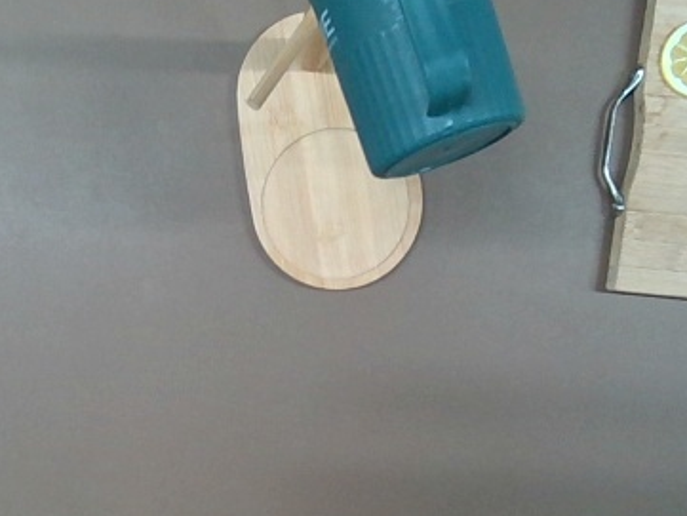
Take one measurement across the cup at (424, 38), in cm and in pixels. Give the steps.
Actual size: about 7.4 cm
Edges: (335, 71), (496, 13)
Size in pixels = sqrt((496 - 335)^2 + (71 - 13)^2) = 171 px
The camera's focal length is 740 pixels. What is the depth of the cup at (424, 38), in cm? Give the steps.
Distance from the camera = focal length * actual size / size in pixels = 740 * 7.4 / 171 = 32.0 cm
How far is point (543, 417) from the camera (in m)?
0.62
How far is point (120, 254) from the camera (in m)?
0.61
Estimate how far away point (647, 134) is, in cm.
58.1
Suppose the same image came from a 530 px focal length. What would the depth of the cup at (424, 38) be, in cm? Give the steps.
Distance from the camera = focal length * actual size / size in pixels = 530 * 7.4 / 171 = 22.9 cm
